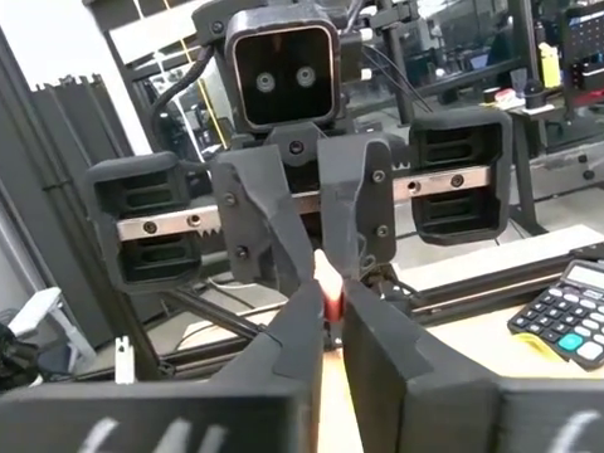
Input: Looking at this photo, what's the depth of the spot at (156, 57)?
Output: approximately 3.32 m
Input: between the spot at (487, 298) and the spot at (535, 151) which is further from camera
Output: the spot at (535, 151)
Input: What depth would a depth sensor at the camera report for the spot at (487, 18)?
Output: approximately 3.26 m
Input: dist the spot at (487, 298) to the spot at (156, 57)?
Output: approximately 3.44 m
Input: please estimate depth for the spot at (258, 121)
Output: approximately 0.19 m
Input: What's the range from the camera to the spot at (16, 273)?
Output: approximately 1.56 m
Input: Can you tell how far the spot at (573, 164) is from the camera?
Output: approximately 3.20 m
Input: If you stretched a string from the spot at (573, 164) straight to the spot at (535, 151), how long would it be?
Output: approximately 0.29 m
